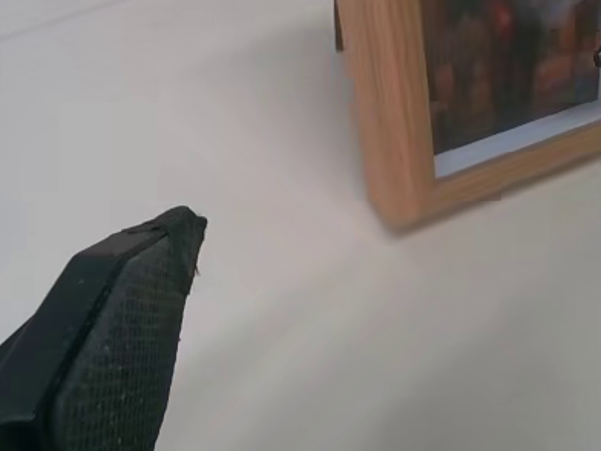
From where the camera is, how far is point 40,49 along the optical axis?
0.272m

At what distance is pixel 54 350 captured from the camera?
6.6cm

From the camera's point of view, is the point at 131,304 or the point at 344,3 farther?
the point at 344,3

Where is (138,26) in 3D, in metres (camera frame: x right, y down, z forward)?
(-0.074, -0.092, 0.279)

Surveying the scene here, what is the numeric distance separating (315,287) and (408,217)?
0.037 metres

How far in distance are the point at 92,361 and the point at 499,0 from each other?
0.160 meters

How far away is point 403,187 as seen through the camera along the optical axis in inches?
7.40

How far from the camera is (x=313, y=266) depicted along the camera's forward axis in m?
0.192

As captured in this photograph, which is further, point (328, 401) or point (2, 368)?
point (328, 401)

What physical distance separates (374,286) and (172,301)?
10.2cm

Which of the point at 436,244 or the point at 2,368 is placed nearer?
the point at 2,368

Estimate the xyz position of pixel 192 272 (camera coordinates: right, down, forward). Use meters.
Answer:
(-0.018, 0.008, 0.104)

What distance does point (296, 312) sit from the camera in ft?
0.595

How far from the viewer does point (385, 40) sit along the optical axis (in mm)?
166

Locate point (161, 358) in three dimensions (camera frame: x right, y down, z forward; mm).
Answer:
(-19, 19, 89)

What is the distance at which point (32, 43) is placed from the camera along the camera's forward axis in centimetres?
27.5

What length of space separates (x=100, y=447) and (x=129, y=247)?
0.024 meters

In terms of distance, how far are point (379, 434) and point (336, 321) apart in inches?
1.46

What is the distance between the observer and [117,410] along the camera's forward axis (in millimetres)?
74

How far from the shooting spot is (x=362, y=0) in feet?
0.540

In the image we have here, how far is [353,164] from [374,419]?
9.4cm
